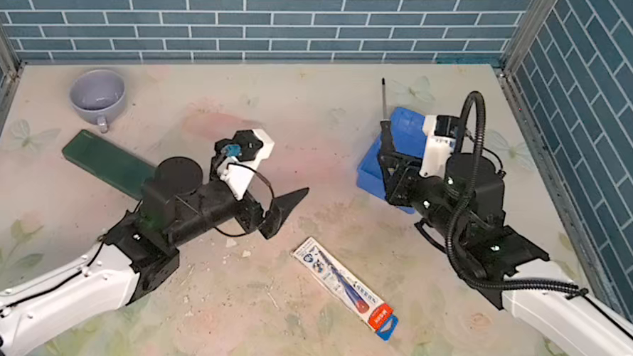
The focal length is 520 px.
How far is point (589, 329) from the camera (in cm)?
50.1
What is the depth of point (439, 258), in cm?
92.9
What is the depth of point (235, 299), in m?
0.885
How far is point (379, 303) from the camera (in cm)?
86.7
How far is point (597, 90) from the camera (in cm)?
97.2
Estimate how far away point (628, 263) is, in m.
0.899
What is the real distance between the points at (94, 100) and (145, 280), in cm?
60.5
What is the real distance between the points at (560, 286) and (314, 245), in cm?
44.3
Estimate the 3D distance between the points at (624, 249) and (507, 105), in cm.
37.8
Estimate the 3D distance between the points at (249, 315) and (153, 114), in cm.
47.5
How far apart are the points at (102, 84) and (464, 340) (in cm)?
83.3
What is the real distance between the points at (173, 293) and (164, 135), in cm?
33.9
